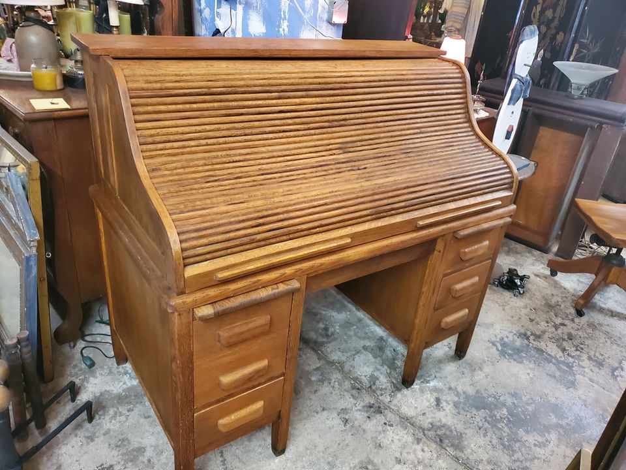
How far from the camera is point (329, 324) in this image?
8.05ft

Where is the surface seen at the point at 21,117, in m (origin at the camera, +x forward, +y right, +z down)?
(1.67, -0.99, -0.40)

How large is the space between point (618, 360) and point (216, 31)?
2.53 metres

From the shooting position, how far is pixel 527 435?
1.97 meters

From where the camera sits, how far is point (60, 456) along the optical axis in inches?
66.6

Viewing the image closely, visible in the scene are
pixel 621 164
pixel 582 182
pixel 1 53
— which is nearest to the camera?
pixel 1 53

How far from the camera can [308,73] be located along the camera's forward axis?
4.94ft

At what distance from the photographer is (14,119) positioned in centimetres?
184

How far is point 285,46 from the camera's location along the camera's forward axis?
5.18 feet

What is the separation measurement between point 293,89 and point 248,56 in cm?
16

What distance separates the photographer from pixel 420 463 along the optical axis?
1.80 metres

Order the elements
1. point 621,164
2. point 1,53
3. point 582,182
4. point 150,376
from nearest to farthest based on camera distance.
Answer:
point 150,376 < point 1,53 < point 582,182 < point 621,164

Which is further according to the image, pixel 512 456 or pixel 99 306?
pixel 99 306

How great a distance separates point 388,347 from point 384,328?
19 centimetres

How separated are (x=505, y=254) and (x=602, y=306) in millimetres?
659

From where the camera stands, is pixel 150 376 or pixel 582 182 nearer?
pixel 150 376

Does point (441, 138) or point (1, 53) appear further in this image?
point (1, 53)

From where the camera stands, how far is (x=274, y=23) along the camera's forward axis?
99.2 inches

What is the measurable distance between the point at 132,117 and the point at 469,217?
1.16 metres

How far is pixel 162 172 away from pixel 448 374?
1612mm

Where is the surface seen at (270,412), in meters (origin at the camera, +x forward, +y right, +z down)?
(1.61, -0.14, 0.58)

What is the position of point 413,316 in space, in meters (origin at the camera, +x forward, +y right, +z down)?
(2.00, 0.41, 0.33)

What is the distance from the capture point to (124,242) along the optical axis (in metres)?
1.40
